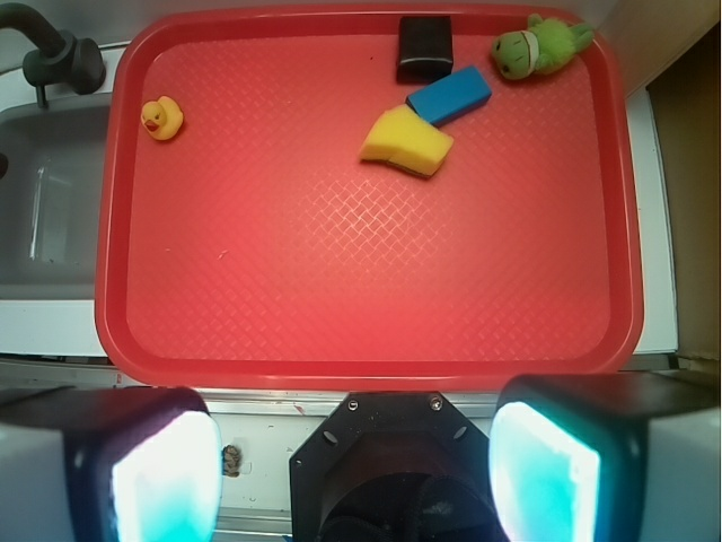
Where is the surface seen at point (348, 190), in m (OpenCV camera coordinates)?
(0.004, -0.066, 0.286)

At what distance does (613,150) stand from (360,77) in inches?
8.03

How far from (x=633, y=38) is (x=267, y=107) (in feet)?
0.93

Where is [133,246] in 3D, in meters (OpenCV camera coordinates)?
(-0.169, -0.024, 0.295)

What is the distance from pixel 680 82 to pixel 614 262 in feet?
0.48

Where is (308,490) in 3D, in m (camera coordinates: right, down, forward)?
(-0.024, 0.149, 0.253)

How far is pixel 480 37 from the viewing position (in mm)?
288

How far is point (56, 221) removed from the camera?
306mm

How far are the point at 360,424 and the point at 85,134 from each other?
335 millimetres

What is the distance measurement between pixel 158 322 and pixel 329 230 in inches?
6.00

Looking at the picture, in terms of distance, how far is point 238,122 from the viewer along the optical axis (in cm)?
29.7

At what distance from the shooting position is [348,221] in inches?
11.20

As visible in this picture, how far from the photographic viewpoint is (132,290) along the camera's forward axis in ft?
0.96

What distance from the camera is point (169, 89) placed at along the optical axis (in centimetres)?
30.4

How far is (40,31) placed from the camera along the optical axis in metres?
0.25

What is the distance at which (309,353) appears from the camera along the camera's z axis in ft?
0.92

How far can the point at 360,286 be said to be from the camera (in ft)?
0.92

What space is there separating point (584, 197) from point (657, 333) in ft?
0.40
